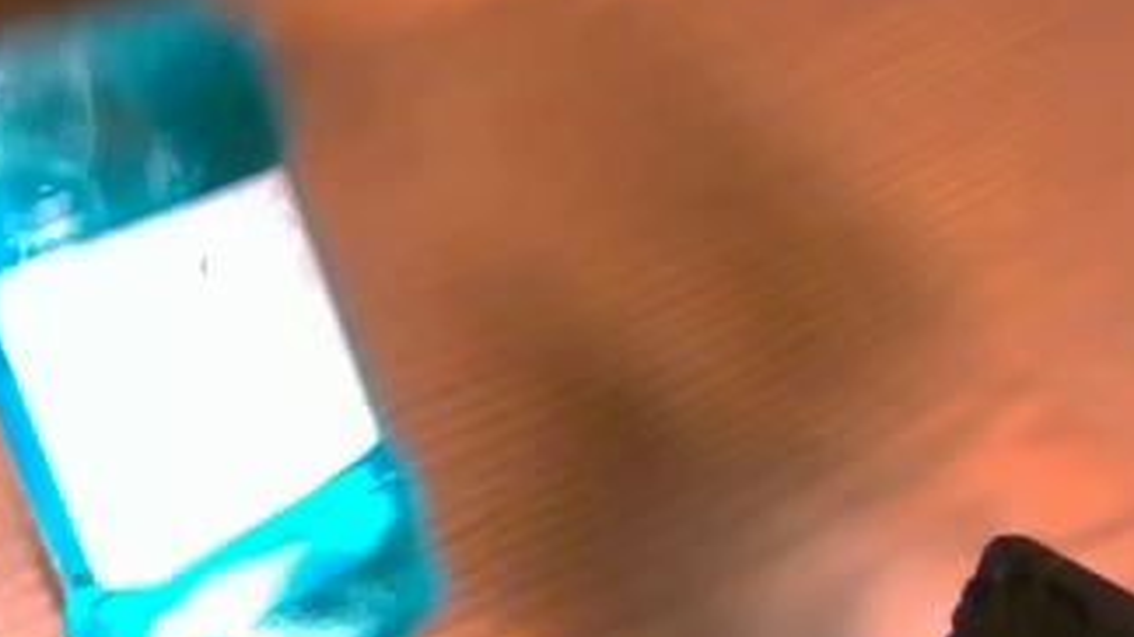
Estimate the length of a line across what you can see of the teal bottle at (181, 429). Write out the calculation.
True size ≈ 6.6 cm
Edge pixels: (23, 485), (360, 367)
Size in pixels = √((360 − 23)² + (485 − 367)²) = 357 px
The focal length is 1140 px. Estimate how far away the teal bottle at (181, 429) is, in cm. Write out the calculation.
Distance from the camera = focal length × true size ÷ size in pixels = 1140 × 6.6 ÷ 357 = 21.1 cm
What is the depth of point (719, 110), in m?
0.330
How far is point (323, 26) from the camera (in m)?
0.271
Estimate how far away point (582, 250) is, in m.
0.301
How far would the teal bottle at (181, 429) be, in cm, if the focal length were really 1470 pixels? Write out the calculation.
Distance from the camera = focal length × true size ÷ size in pixels = 1470 × 6.6 ÷ 357 = 27.2 cm
